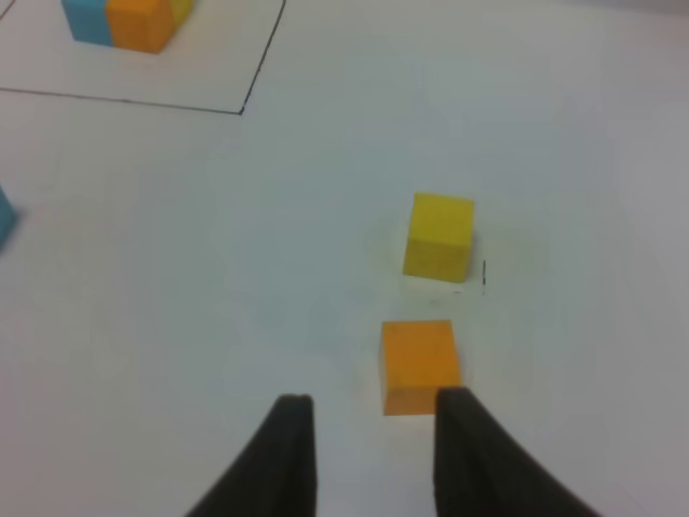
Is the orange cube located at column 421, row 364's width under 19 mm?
No
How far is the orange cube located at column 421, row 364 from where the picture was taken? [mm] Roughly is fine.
Approximately 360 mm.
